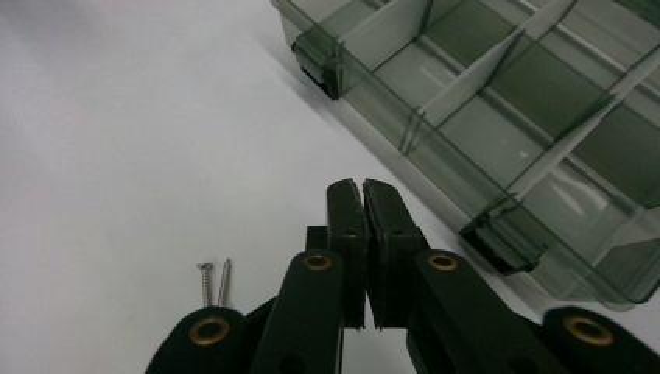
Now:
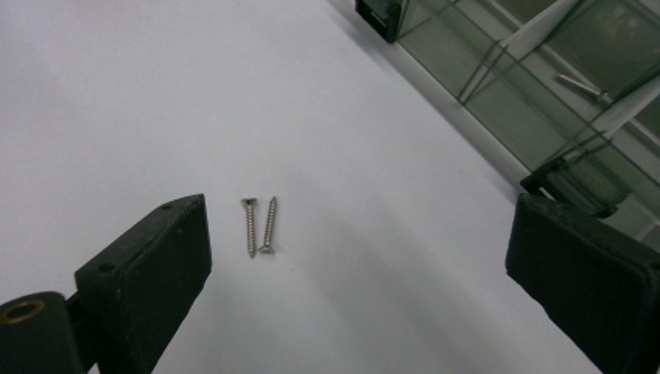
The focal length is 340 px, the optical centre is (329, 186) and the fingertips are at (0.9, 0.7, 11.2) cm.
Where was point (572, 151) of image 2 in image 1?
[492, 209]
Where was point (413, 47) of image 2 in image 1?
[354, 101]
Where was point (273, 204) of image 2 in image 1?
[226, 266]
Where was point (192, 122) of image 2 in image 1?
[153, 192]
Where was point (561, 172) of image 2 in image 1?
[484, 228]
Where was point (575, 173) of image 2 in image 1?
[496, 230]
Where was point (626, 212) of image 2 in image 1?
[546, 267]
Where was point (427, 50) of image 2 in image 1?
[364, 106]
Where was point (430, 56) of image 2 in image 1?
[368, 111]
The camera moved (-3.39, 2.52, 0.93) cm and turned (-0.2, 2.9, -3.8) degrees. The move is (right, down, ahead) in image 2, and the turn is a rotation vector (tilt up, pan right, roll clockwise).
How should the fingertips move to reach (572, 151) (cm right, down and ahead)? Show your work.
Same point in image 1: (492, 209)
Lens distortion: small
With the camera's turn undone = (492, 209) rotated by (0.2, -2.9, 3.8) degrees = (470, 217)
Disparity in x = 470 - 572 = -102 px
Pixels from centre = 470 - 329 = 141 px
Depth = (focal length * move right - pixels from centre * move ahead) / disparity = (340 * (-3.39) - 141 * 0.93) / (-102) = (-1152.6 - 131.13) / (-102) = -1283.73 / (-102) = 12.6 cm
Right of the camera = (x - centre x) * depth / focal length = (572 - 329) * 12.6 / 340 = 9.0 cm
Down from the camera = (y - centre y) * depth / focal length = (151 - 186) * 12.6 / 340 = -1.3 cm
Offset = (right, down, depth) - fingertips = (9.0, -1.3, 12.6) - (0.9, 0.7, 11.2) = (8.1, -2.0, 1.4) cm
Between the fingers? no
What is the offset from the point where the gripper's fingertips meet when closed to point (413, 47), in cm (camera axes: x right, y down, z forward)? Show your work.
Same point in image 1: (354, 101)
Lens distortion: small
With the camera's turn undone = (354, 101) rotated by (0.2, -2.9, 3.8) degrees = (342, 101)
Disparity in x = 342 - 413 = -71 px
Pixels from centre = 342 - 329 = 13 px
Depth = (focal length * move right - pixels from centre * move ahead) / disparity = (340 * (-3.39) - 13 * 0.93) / (-71) = (-1152.6 - 12.09) / (-71) = -1164.69 / (-71) = 16.4 cm
Right of the camera = (x - centre x) * depth / focal length = (413 - 329) * 16.4 / 340 = 4.1 cm
Down from the camera = (y - centre y) * depth / focal length = (47 - 186) * 16.4 / 340 = -6.7 cm
Offset = (right, down, depth) - fingertips = (4.1, -6.7, 16.4) - (0.9, 0.7, 11.2) = (3.2, -7.4, 5.2) cm
Between the fingers? no
